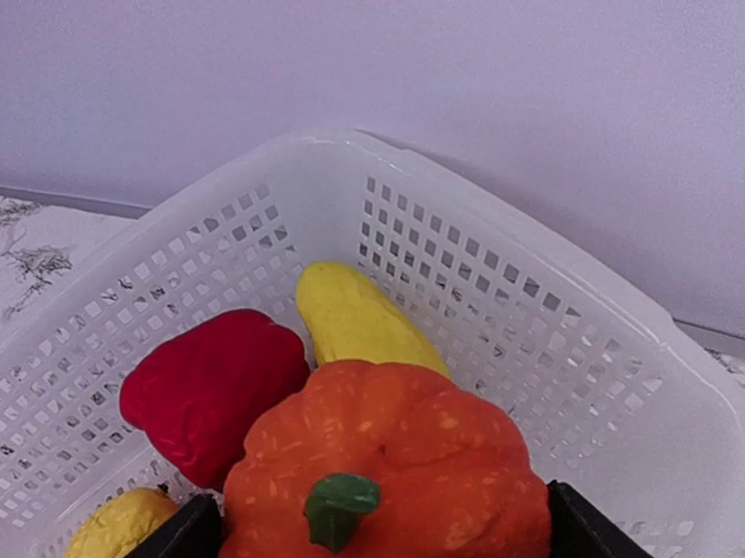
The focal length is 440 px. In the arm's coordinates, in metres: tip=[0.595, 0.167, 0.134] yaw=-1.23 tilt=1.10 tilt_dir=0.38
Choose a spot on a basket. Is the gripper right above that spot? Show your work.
Basket: at (628, 413)
Going straight down, the gripper lands at: (376, 520)
Gap right in the image ≈ 0.103 m
Gap up in the image ≈ 0.041 m
Image right, in the arm's axes = (cos(yaw), sin(yaw)) = (cos(-1.23), sin(-1.23)) = (0.334, -0.942)
Image up, in the arm's axes = (-sin(yaw), cos(yaw)) = (0.942, 0.334)
Move = gap right · image right + gap up · image up = 0.103 · (0.334, -0.942) + 0.041 · (0.942, 0.334) = (0.073, -0.083) m
New position = tip + move = (0.595, 0.167) + (0.073, -0.083) = (0.668, 0.084) m
Distance to move = √(0.073² + (-0.083)²) = 0.111 m
Lined up (within 0.02 m)? 0.111 ≥ 0.02, so no
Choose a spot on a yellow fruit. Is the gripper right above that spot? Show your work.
Yellow fruit: at (120, 524)
Going straight down, the gripper lands at: (376, 520)
Gap right in the image ≈ -0.121 m
Gap up in the image ≈ -0.002 m
Image right, in the arm's axes = (cos(yaw), sin(yaw)) = (cos(-1.23), sin(-1.23)) = (0.334, -0.942)
Image up, in the arm's axes = (-sin(yaw), cos(yaw)) = (0.942, 0.334)
Move = gap right · image right + gap up · image up = -0.121 · (0.334, -0.942) + (-0.002) · (0.942, 0.334) = (-0.042, 0.113) m
New position = tip + move = (0.595, 0.167) + (-0.042, 0.113) = (0.553, 0.280) m
Distance to move = √((-0.042)² + 0.113²) = 0.121 m
Lined up (within 0.02 m)? 0.121 ≥ 0.02, so no
